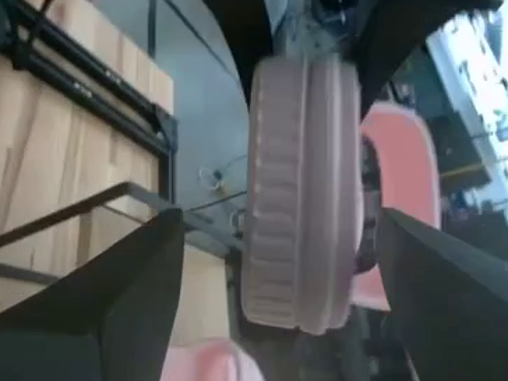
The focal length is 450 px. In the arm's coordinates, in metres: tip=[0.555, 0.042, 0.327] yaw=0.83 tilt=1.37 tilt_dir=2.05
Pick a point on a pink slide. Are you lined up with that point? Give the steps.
Pink slide: pixel (394, 127)
Spot straight below the gripper: (289, 220)
Error right in the image ≈ 0.073 m
Error up in the image ≈ 0.091 m
Image right, in the arm's axes = (cos(yaw), sin(yaw)) = (cos(0.83), sin(0.83)) = (0.675, 0.738)
Image up, in the arm's axes = (-sin(yaw), cos(yaw)) = (-0.738, 0.675)
Move = error right · image right + error up · image up = 0.073 · (0.675, 0.738) + 0.091 · (-0.738, 0.675) = (-0.018, 0.115) m
Goal = tip + move = (0.555, 0.042) + (-0.018, 0.115) = (0.537, 0.157) m
Distance to move = √((-0.018)² + 0.115²) = 0.116 m
Lined up (within 0.02 m)? 0.116 ≥ 0.02, so no
